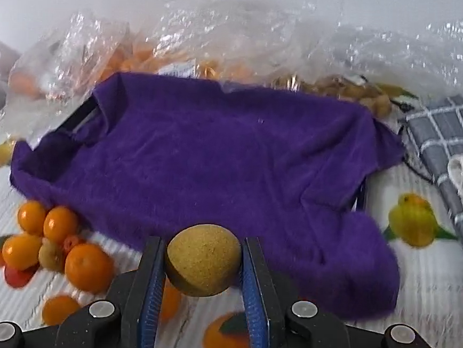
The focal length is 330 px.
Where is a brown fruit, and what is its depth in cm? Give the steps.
Location: (202, 261)
Opposite edges: (203, 224), (203, 296)
Apparent size = 296 - 224 = 72 px
Actual size ~ 2.5 cm
Distance from the camera = focal length * actual size / apparent size = 330 * 2.5 / 72 = 11.5 cm
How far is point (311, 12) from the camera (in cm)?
33.6
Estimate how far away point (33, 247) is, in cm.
25.6
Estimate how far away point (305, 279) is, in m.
0.200
